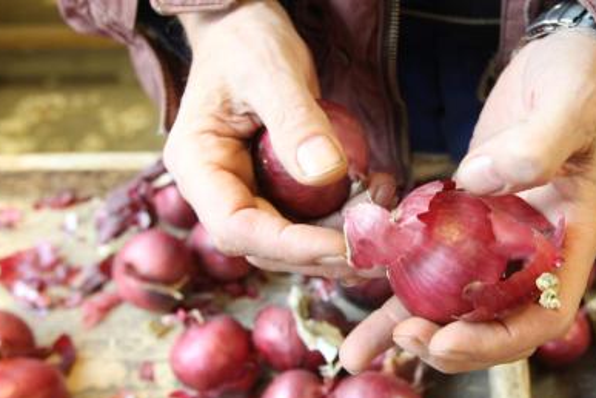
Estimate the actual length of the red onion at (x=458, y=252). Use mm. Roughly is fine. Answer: 88 mm
